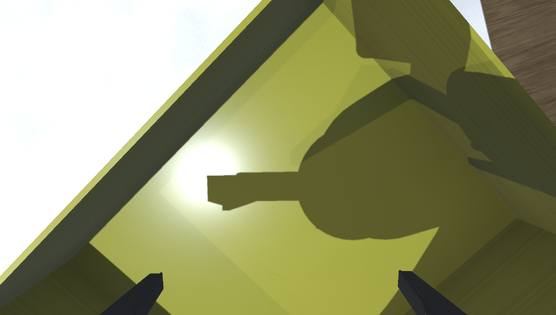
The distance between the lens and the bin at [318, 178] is 17.9 centimetres.
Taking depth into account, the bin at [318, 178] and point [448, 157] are 8.1 centimetres apart.
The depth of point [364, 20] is 14.3 centimetres.
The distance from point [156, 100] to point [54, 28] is 7.0 centimetres.
